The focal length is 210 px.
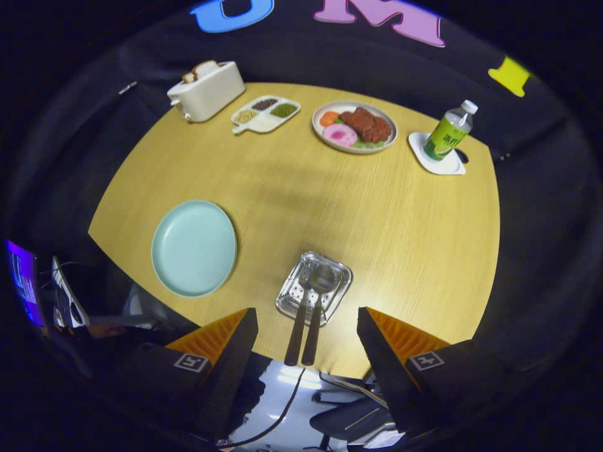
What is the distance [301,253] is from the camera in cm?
35.5

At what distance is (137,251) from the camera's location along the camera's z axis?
383 mm

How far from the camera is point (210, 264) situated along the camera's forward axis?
35.7cm

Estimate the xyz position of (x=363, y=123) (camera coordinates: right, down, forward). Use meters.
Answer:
(0.136, -0.268, 0.397)

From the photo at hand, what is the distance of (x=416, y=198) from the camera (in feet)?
1.19

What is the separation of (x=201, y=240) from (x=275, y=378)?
2.659 feet

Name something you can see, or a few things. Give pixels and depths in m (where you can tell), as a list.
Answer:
- cream toaster [206,90]
- white coaster [447,167]: 0.369 m
- counter [405,238]: 0.341 m
- wire holder [314,287]
- spoon [312,333]
- white divided tray [266,114]: 0.463 m

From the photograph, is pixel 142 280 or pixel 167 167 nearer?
pixel 142 280

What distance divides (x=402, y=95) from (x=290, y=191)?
566 mm

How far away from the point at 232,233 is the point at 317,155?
254mm

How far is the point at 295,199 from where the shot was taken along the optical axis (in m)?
0.39

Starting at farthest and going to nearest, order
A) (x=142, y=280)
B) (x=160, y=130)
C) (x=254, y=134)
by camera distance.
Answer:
(x=160, y=130) > (x=254, y=134) > (x=142, y=280)

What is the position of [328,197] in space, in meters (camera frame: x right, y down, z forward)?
(0.051, -0.062, 0.383)

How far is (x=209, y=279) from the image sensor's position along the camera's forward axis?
13.66 inches

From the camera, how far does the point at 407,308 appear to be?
0.30 meters

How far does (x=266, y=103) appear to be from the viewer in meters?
0.48

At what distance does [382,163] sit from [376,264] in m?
0.24

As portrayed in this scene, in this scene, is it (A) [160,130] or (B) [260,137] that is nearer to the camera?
(B) [260,137]
